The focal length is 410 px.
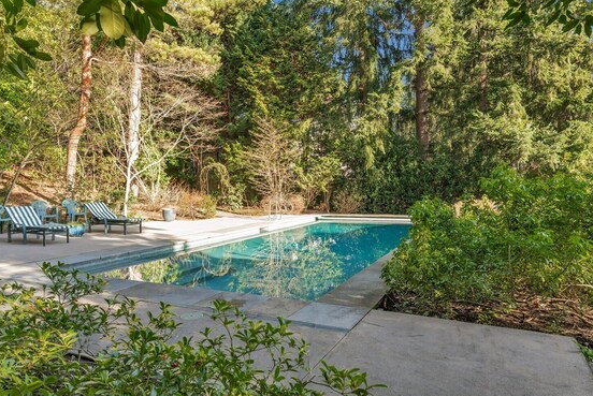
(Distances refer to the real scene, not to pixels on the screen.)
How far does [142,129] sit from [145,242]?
21.2 ft

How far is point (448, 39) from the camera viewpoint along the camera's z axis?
50.4 ft

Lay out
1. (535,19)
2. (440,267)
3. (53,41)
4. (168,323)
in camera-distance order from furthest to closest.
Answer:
(535,19)
(53,41)
(440,267)
(168,323)

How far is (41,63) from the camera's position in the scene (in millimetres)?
9732

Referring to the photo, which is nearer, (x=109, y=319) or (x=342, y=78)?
(x=109, y=319)

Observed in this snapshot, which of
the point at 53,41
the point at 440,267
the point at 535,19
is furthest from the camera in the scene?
the point at 535,19

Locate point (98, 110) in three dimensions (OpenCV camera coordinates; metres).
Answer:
(-6.08, -2.70, 12.29)

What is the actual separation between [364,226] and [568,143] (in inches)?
288

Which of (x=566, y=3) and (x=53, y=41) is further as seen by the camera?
(x=53, y=41)

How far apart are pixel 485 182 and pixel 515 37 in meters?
12.8

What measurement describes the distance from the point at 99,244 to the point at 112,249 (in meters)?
0.81

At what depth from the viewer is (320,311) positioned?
4050 mm

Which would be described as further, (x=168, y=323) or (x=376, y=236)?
(x=376, y=236)

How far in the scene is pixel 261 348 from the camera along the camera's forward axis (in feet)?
9.64

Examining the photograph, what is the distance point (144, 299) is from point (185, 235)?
17.2 ft

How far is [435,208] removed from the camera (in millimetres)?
5268

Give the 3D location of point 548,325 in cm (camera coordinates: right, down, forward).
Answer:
(235, 119, 389)

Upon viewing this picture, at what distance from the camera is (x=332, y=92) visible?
17319 millimetres

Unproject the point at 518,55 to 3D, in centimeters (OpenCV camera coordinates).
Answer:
(795, -513, 1484)

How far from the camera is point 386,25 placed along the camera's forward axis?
16946 mm

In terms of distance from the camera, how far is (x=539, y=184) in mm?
4607

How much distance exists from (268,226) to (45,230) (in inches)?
231

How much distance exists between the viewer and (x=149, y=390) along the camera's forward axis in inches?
57.4
